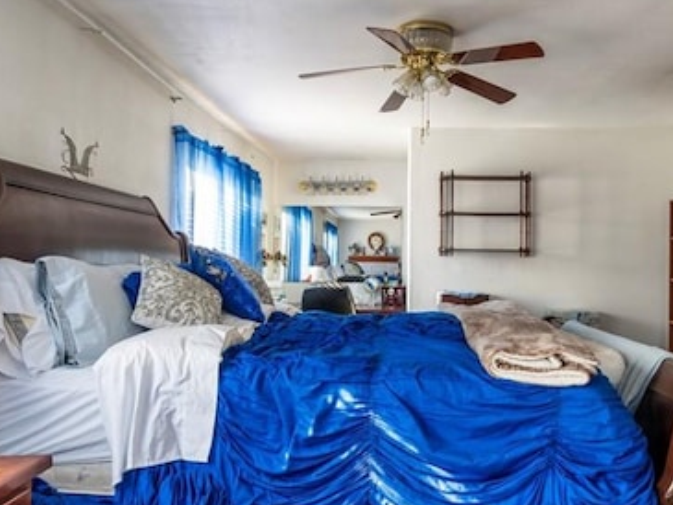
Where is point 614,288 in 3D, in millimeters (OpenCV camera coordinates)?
(2499, 316, 4767)

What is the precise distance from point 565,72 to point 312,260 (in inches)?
189

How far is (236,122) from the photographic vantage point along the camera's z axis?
5.25 meters

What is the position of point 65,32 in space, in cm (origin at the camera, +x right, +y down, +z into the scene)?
(-126, -104, 307)

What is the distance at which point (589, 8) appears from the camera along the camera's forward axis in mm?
2672

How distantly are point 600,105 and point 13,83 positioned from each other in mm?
3720

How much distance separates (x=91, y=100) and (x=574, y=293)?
12.8 feet

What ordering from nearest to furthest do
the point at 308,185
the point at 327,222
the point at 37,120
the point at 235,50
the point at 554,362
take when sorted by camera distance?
the point at 554,362 → the point at 37,120 → the point at 235,50 → the point at 308,185 → the point at 327,222

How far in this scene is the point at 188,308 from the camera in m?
2.52

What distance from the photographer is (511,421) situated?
155 cm

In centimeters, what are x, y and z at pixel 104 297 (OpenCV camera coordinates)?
(-89, 19, 240)

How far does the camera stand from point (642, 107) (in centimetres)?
423

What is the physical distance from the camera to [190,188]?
14.7ft

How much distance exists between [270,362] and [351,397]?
314 mm

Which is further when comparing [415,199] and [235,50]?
[415,199]

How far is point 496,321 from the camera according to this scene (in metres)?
2.32

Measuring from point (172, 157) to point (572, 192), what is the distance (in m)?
3.29

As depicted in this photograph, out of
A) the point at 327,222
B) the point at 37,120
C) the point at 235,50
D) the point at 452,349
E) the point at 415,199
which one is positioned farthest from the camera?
the point at 327,222

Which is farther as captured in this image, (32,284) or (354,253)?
(354,253)

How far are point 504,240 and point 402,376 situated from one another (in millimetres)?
3592

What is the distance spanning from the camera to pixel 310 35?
3193 millimetres

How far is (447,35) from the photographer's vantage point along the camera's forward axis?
2949mm

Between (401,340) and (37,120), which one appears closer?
(401,340)
